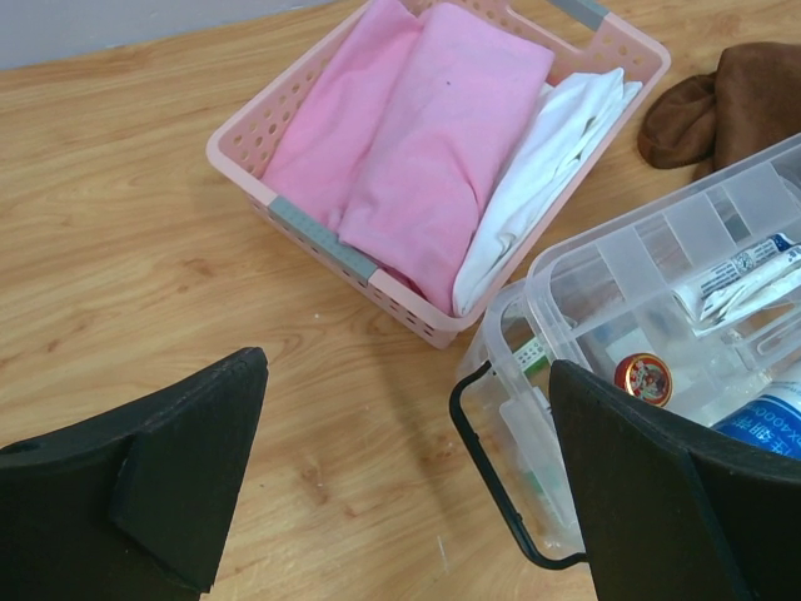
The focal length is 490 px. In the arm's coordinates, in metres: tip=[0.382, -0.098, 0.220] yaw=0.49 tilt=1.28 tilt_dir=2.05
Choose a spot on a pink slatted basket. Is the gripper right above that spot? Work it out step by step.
Pink slatted basket: at (243, 144)
Spot straight below the gripper: (394, 448)
Gap right in the picture ≈ -0.114 m
Gap up in the picture ≈ 0.191 m
Picture right, in the arm's axes = (cos(yaw), sin(yaw)) = (cos(0.49), sin(0.49)) = (0.882, 0.471)
Picture up, in the arm's axes = (-sin(yaw), cos(yaw)) = (-0.471, 0.882)
Move = gap right × picture right + gap up × picture up = -0.114 × (0.882, 0.471) + 0.191 × (-0.471, 0.882) = (-0.191, 0.115) m
Goal = tip + move = (0.382, -0.098) + (-0.191, 0.115) = (0.191, 0.017) m
Distance to move = √((-0.191)² + 0.115²) = 0.223 m
Lined up (within 0.02 m)? 0.223 ≥ 0.02, so no
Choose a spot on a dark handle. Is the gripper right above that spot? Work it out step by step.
Dark handle: at (466, 431)
Spot straight below the gripper: (394, 448)
Gap right in the picture ≈ 0.047 m
Gap up in the picture ≈ 0.009 m
Picture right, in the arm's axes = (cos(yaw), sin(yaw)) = (cos(0.49), sin(0.49)) = (0.882, 0.471)
Picture up, in the arm's axes = (-sin(yaw), cos(yaw)) = (-0.471, 0.882)
Move = gap right × picture right + gap up × picture up = 0.047 × (0.882, 0.471) + 0.009 × (-0.471, 0.882) = (0.037, 0.030) m
Goal = tip + move = (0.382, -0.098) + (0.037, 0.030) = (0.419, -0.068) m
Distance to move = √(0.037² + 0.030²) = 0.048 m
Lined up (within 0.02 m)? 0.048 ≥ 0.02, so no
